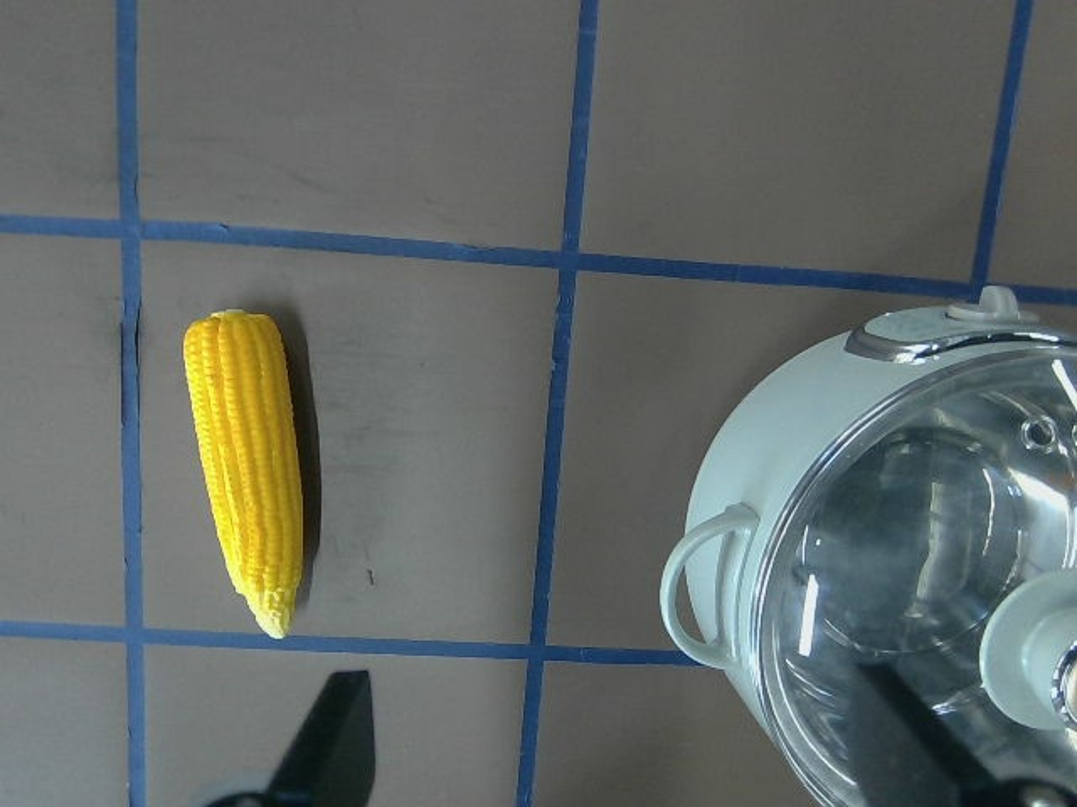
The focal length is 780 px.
Which side of the photo, bottom or top, should a crop start from so that the corn disappears before the lid? -> Top.
When the corn is spotted after the lid during a straight side-to-side glance across the photo, toward which side, left or right, is the glance moving? -> Left.
If the image is given a quarter turn clockwise, would the lid end up above or below the corn? -> Below.
